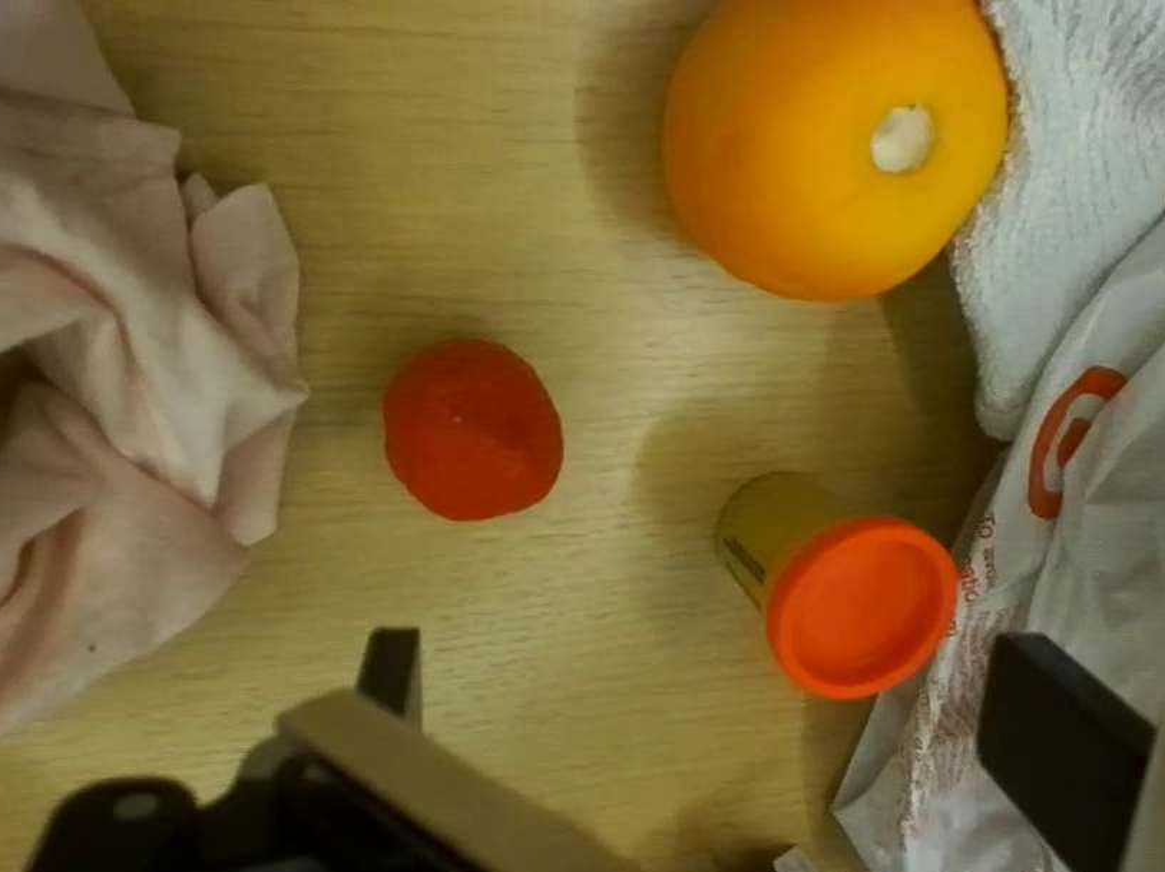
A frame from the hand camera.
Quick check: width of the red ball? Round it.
4 centimetres
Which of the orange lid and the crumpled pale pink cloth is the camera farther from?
the orange lid
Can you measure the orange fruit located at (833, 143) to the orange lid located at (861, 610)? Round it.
12 centimetres
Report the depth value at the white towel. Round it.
26 centimetres
